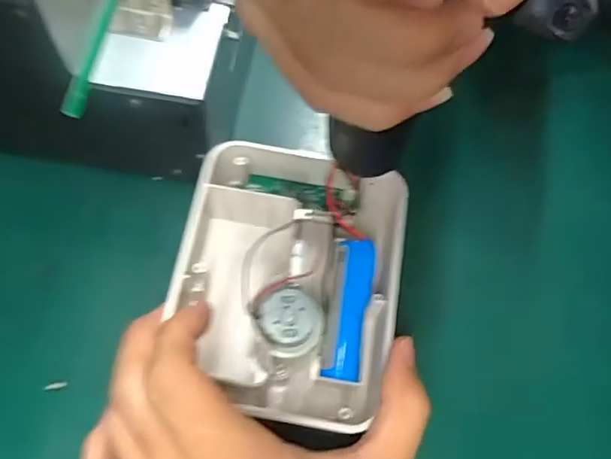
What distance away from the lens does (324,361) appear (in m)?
0.257

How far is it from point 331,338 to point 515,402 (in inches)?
5.62

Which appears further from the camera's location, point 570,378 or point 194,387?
point 570,378

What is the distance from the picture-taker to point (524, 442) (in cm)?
32.2

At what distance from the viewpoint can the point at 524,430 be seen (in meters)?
0.325

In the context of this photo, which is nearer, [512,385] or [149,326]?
[149,326]

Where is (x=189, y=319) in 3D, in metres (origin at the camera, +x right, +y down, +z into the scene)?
(-0.045, 0.035, 0.219)

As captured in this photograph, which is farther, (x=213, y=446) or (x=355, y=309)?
(x=355, y=309)

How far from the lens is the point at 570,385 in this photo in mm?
328

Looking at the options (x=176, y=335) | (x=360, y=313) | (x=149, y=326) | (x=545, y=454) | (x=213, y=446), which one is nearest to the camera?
(x=213, y=446)

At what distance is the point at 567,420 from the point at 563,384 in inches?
0.77

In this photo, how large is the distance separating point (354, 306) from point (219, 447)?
99 mm

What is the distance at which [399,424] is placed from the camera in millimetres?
220

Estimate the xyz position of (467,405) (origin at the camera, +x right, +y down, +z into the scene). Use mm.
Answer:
(97, 106, 337)

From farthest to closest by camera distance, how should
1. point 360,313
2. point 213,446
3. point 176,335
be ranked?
point 360,313 → point 176,335 → point 213,446

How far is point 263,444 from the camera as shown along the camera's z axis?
0.195m

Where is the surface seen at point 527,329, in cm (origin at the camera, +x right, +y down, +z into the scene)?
(13.5, 6.1, 34.2)

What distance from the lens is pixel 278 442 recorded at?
201 millimetres

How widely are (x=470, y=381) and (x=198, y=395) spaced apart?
0.204 meters

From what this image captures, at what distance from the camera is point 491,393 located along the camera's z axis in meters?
0.337

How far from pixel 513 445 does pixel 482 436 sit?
1.8 cm

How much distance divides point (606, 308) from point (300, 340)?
0.198 metres

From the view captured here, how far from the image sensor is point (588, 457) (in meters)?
0.311
